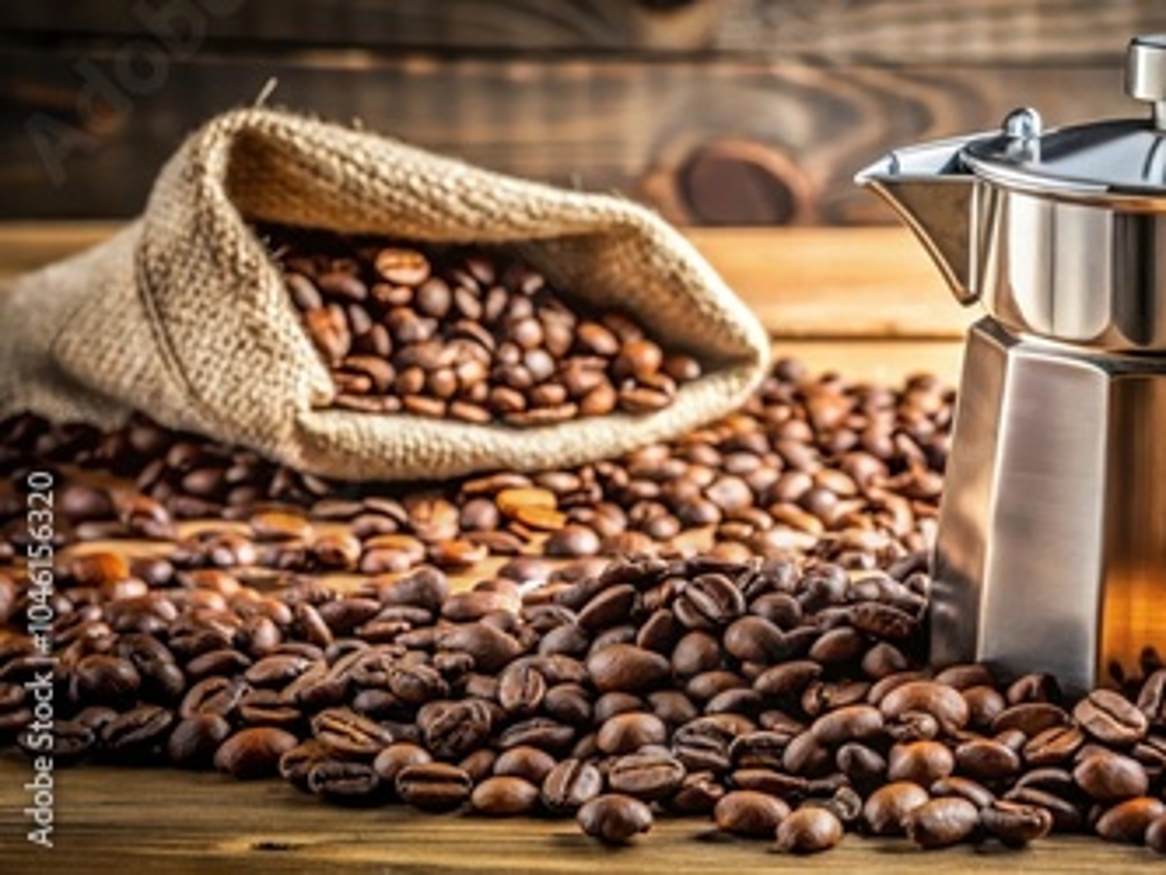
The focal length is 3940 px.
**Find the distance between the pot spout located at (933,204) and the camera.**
About 79.1 centimetres

